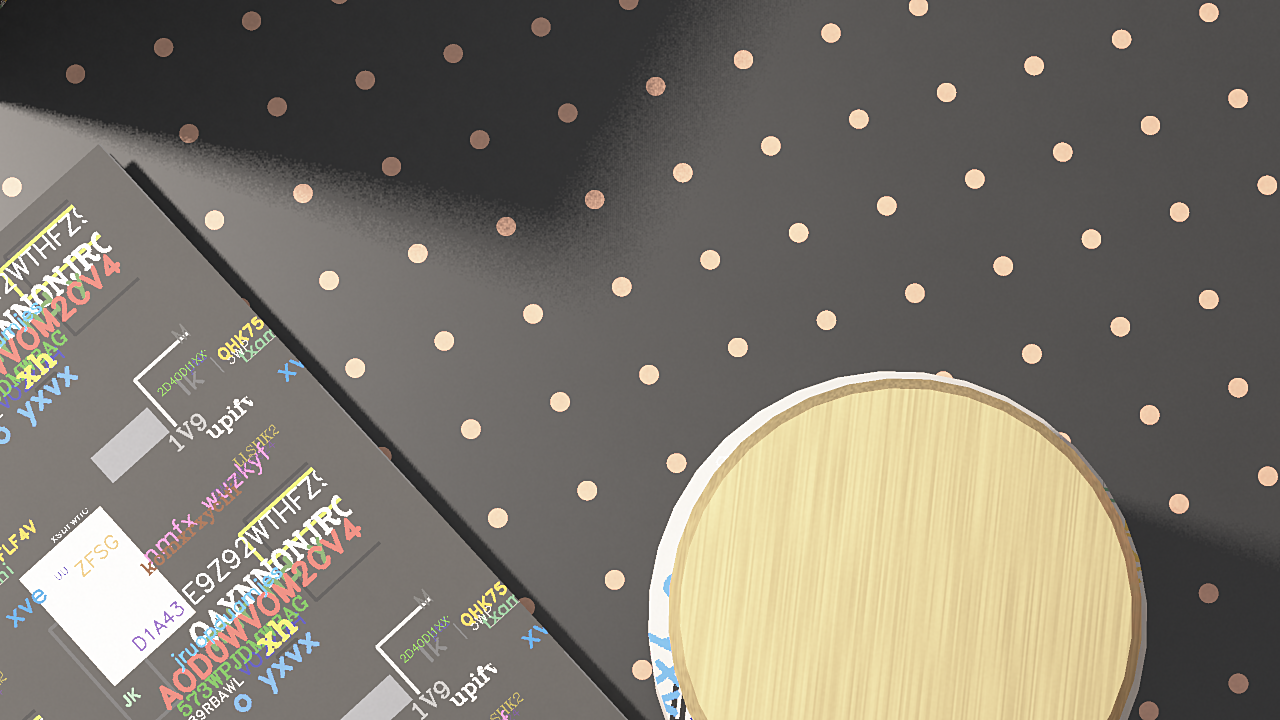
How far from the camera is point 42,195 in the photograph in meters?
0.680

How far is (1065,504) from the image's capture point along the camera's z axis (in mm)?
558

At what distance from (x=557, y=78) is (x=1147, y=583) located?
0.537 ft

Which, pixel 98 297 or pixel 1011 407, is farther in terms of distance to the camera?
pixel 98 297

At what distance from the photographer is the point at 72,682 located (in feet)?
2.186

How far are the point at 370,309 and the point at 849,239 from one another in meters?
0.102

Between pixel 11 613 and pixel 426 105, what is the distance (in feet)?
0.451

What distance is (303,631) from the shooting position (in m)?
0.667

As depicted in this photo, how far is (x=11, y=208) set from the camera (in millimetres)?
690

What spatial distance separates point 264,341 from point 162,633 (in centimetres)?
6.4

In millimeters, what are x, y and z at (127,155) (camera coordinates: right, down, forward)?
(-109, -43, 692)

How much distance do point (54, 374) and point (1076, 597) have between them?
9.15 inches

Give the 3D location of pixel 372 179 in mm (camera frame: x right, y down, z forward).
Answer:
(-57, -38, 691)

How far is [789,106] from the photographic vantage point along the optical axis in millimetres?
692

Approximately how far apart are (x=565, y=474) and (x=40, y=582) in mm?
111

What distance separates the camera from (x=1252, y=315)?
26.98 inches

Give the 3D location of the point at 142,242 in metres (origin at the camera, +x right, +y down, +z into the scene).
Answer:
(-0.104, -0.024, 0.678)

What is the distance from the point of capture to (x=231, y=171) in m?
0.691

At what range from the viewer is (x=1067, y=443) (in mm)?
579

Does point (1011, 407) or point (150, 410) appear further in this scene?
point (150, 410)
